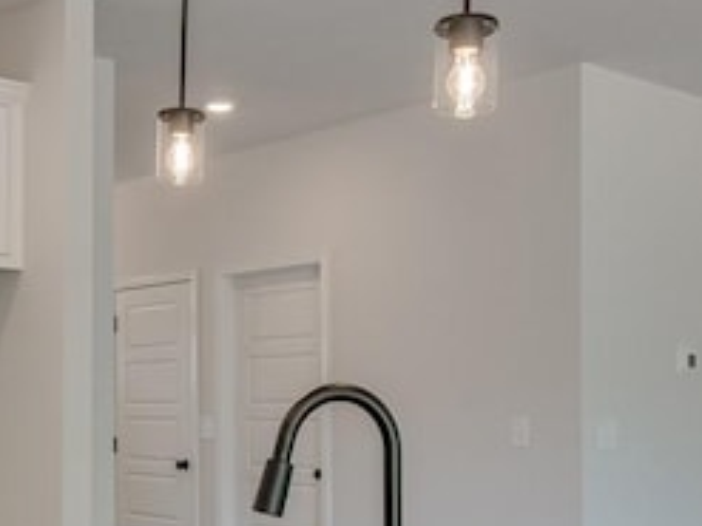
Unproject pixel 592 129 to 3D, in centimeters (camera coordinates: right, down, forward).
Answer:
(96, -53, 513)

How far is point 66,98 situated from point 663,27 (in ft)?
7.18

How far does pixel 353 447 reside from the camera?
5.84 meters

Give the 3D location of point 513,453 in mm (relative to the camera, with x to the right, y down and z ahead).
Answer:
(668, 800, 5173)

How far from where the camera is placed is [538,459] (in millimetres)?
5078

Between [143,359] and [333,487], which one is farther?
[143,359]

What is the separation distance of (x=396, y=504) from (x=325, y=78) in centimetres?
360

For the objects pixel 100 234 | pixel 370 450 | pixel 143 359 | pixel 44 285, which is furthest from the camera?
pixel 143 359

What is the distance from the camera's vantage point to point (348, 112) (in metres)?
5.83

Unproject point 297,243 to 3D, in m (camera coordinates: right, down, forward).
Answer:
(-0.28, -0.10, 6.20)

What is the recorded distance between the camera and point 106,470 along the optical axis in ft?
15.4

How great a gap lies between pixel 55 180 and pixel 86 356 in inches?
23.1

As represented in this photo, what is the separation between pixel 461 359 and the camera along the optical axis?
17.7 ft

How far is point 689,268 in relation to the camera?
5619mm

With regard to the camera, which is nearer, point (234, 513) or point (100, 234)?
point (100, 234)

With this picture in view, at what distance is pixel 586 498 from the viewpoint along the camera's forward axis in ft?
16.2

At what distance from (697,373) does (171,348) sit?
281cm

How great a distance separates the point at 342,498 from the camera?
5.88 meters

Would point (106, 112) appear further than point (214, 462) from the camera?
No

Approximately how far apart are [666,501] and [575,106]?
173 centimetres

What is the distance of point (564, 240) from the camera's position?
5070mm

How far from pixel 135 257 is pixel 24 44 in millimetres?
3095

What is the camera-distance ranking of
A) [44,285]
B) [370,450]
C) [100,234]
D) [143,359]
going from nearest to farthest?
1. [44,285]
2. [100,234]
3. [370,450]
4. [143,359]
